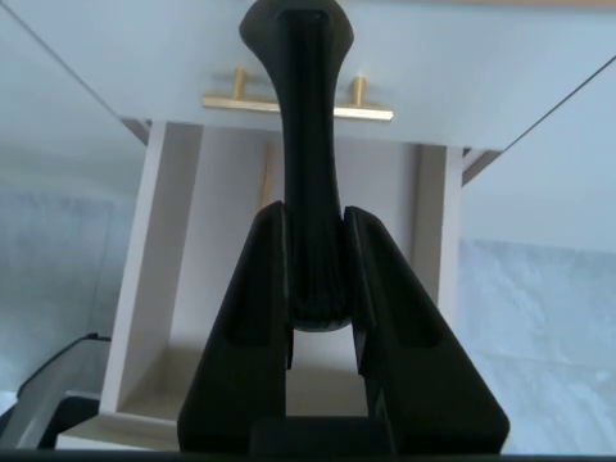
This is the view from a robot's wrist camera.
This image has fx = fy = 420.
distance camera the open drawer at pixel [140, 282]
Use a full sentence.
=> Relative to the camera, the open drawer at pixel [140, 282] sits at a depth of 0.471m.
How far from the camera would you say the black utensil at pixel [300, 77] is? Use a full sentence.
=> The distance between the camera and the black utensil at pixel [300, 77] comes out to 0.159m.
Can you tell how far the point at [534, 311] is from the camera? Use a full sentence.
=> Measured from the camera, the point at [534, 311] is 0.991m away.
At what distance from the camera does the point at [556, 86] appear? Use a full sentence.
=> Looking through the camera, the point at [556, 86] is about 0.365m away.
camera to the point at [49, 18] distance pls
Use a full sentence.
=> From the lens, the point at [49, 18] is about 0.295m away.
